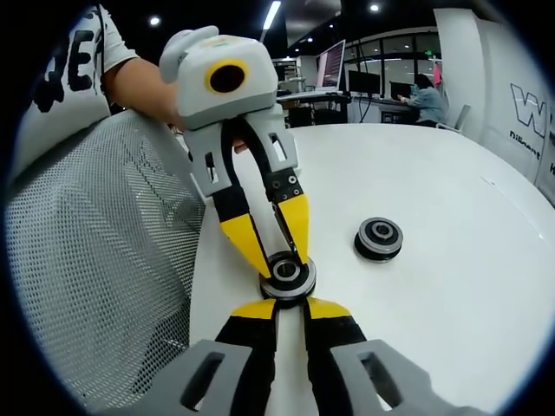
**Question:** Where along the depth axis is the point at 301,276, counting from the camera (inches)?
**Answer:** ~4.7 in

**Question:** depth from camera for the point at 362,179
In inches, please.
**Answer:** ~9.8 in

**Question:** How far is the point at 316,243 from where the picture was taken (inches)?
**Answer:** ~6.5 in

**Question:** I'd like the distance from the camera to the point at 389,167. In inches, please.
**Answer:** ~10.9 in

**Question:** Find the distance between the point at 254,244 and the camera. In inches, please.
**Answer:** ~4.6 in

